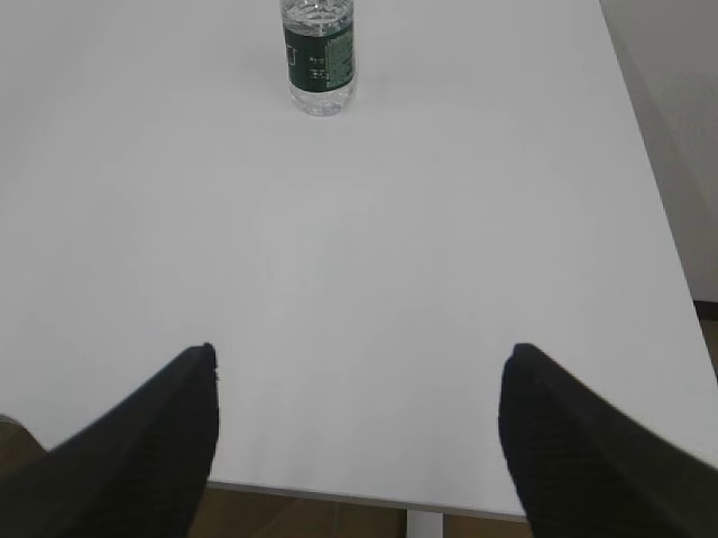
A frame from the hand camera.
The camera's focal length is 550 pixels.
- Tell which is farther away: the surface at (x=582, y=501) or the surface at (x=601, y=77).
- the surface at (x=601, y=77)
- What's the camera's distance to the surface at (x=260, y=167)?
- around 18.3 inches
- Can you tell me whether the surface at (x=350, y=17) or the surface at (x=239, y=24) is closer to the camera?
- the surface at (x=350, y=17)
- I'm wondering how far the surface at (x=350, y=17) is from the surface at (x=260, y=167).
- around 5.6 inches
